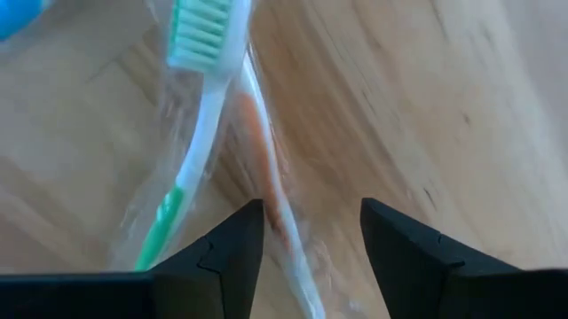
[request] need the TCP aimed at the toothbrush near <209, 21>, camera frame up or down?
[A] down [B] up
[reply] [B]
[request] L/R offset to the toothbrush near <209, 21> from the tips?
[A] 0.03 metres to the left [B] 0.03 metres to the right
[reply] [A]
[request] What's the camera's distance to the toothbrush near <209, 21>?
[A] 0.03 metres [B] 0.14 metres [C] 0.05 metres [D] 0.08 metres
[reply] [D]
